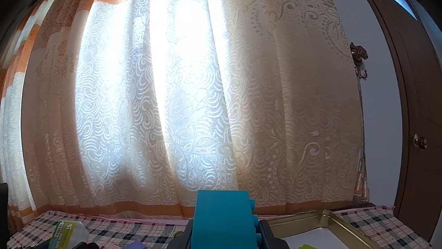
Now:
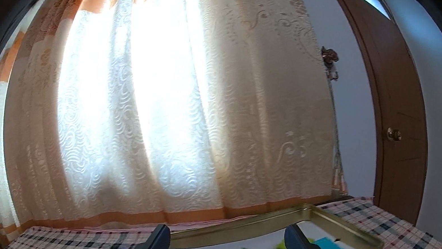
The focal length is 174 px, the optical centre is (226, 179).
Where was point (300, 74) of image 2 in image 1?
[328, 70]
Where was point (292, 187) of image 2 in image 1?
[313, 189]
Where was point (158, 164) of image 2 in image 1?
[176, 157]
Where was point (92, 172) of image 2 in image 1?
[110, 161]
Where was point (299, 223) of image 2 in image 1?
[316, 230]
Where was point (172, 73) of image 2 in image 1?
[193, 64]
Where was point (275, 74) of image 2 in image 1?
[302, 69]
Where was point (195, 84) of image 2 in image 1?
[216, 76]
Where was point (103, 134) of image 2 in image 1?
[122, 124]
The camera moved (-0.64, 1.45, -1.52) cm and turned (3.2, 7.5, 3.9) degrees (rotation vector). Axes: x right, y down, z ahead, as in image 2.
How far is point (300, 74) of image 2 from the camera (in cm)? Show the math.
Same point in image 1: (328, 70)
Lens distortion: too large to triangulate
Depth ≈ 33.2 cm
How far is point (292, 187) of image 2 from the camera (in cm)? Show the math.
Same point in image 1: (313, 189)
Lens distortion: too large to triangulate
Depth ≈ 41.5 cm
